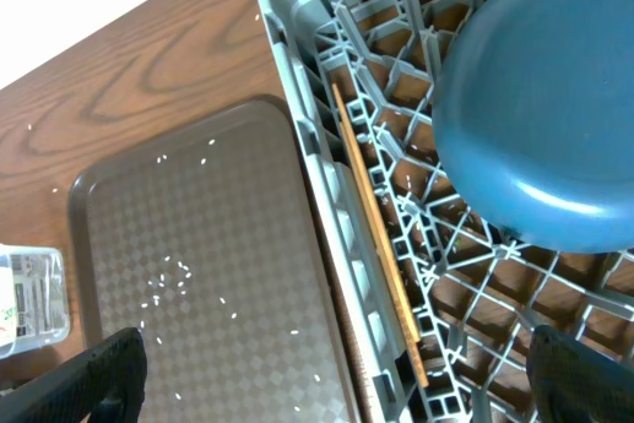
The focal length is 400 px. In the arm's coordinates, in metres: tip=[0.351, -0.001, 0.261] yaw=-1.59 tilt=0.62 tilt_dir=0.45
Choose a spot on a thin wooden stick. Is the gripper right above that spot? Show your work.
Thin wooden stick: at (350, 141)
Going straight down, the gripper lands at: (435, 290)
Gap right in the image ≈ -0.070 m
Gap up in the image ≈ 0.131 m
Image right, in the arm's axes = (cos(yaw), sin(yaw)) = (cos(-1.59), sin(-1.59)) = (-0.019, -1.000)
Image up, in the arm's axes = (-sin(yaw), cos(yaw)) = (1.000, -0.019)
Move = gap right × image right + gap up × image up = -0.070 × (-0.019, -1.000) + 0.131 × (1.000, -0.019) = (0.132, 0.068) m
Goal = tip + move = (0.351, -0.001) + (0.132, 0.068) = (0.483, 0.067) m
Distance to move = √(0.132² + 0.068²) = 0.148 m
Lined up (within 0.02 m)? 0.148 ≥ 0.02, so no
